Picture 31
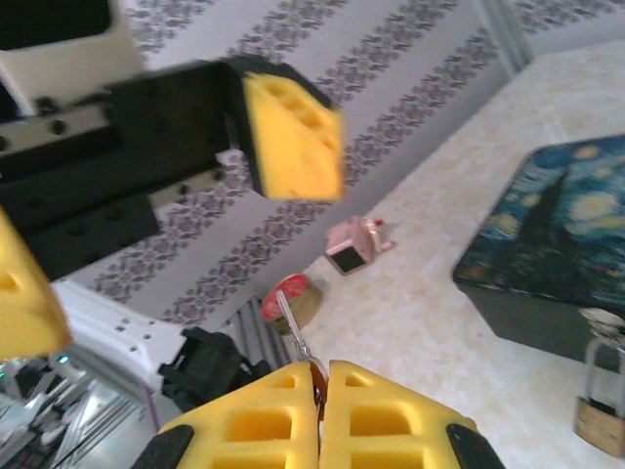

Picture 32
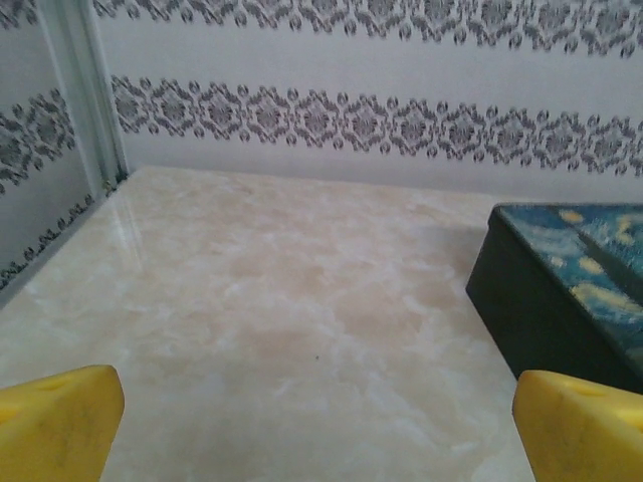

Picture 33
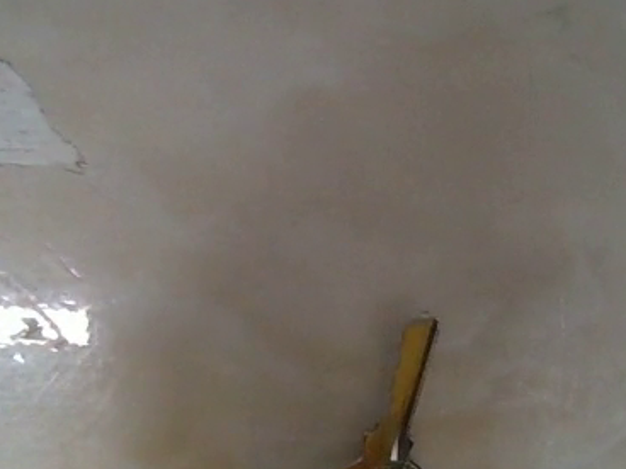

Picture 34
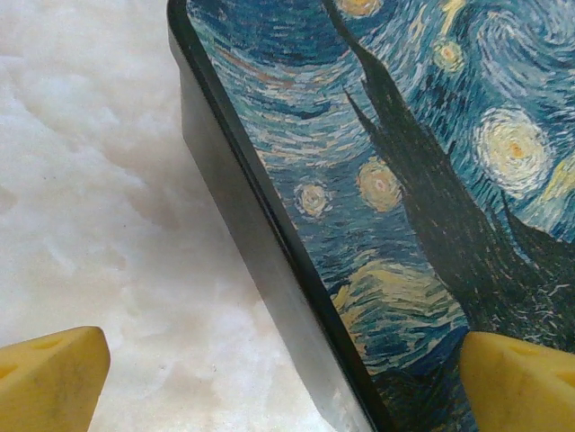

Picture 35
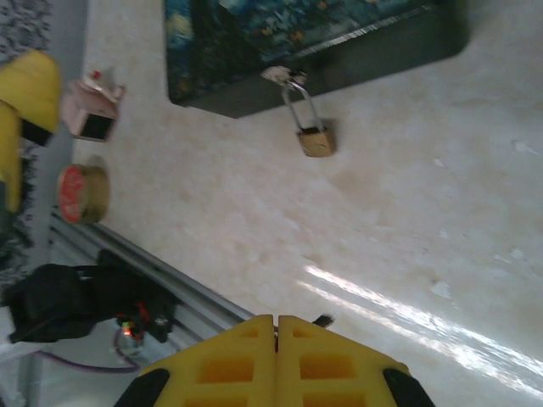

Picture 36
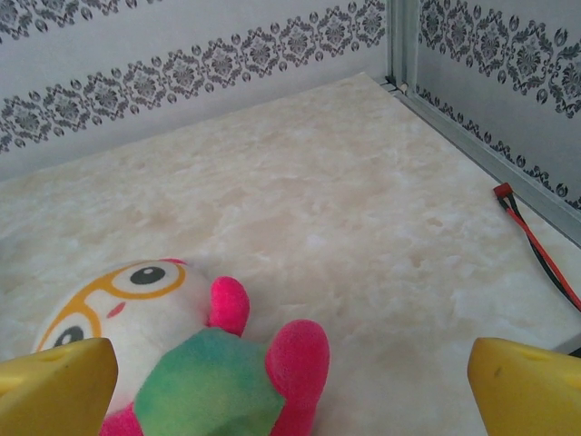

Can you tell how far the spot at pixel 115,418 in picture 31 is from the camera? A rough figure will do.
about 80cm

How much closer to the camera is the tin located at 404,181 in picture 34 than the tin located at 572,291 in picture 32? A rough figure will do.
13cm

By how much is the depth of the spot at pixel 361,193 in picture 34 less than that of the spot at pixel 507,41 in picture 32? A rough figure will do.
32cm

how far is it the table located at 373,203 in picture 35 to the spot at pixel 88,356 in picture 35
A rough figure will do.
about 58cm

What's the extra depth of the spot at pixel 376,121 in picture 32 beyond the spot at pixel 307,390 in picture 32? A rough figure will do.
about 22cm

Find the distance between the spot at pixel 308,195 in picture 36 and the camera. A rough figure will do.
about 38cm

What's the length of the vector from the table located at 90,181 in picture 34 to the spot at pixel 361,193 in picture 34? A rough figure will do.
about 13cm

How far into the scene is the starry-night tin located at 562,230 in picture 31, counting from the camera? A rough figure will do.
about 29cm

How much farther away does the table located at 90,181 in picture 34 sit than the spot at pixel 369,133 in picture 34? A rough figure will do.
about 6cm

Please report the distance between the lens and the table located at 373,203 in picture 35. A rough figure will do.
about 28cm

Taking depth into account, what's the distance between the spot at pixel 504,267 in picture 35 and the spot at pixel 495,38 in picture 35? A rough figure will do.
about 16cm

